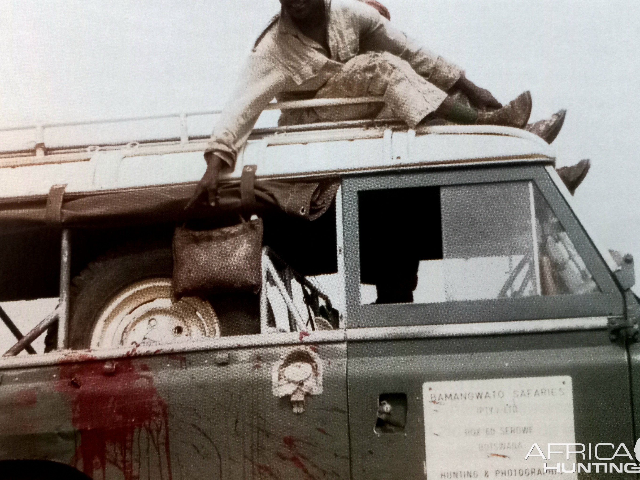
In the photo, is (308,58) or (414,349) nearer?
(414,349)

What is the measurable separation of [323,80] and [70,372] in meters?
1.93

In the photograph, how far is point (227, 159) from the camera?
4.14m

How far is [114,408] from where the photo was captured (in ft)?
12.5

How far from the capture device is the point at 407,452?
3589 millimetres

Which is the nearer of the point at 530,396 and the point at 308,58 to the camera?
the point at 530,396

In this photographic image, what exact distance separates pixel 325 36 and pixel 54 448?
241 cm

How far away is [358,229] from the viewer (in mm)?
3911

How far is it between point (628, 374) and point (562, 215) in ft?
2.44

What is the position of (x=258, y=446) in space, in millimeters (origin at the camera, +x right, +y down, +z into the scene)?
(-268, 897, 3708)

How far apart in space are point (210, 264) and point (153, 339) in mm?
467

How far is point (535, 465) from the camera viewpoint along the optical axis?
139 inches

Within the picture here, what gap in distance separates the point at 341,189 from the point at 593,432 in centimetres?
152

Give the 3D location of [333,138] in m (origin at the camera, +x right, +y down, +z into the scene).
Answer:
(0.07, -0.50, 4.22)

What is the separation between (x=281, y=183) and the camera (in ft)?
13.3

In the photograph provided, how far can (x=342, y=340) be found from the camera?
3.74 m

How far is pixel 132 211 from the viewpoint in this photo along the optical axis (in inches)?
162

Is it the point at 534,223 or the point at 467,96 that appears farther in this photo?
the point at 467,96

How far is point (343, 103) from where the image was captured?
434cm

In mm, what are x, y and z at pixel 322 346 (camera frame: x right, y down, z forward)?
(10, 467, 3737)

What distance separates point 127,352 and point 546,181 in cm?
205
